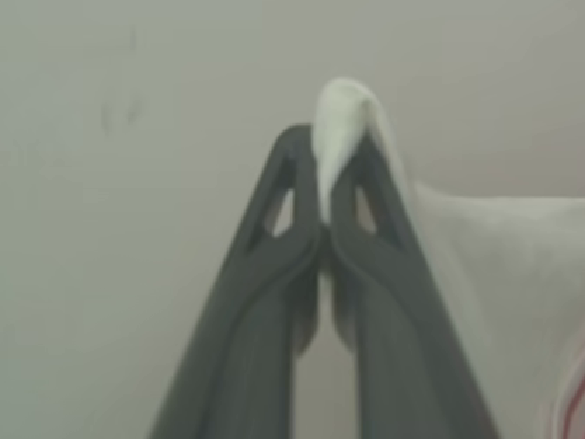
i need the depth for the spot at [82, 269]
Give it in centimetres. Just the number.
36.2
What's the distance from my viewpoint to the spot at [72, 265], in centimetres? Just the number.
36.1
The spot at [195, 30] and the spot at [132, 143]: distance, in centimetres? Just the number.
6.4
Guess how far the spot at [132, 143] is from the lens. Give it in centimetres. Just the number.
34.2
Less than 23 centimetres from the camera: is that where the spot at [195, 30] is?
no
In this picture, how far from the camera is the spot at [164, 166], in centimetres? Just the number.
34.9
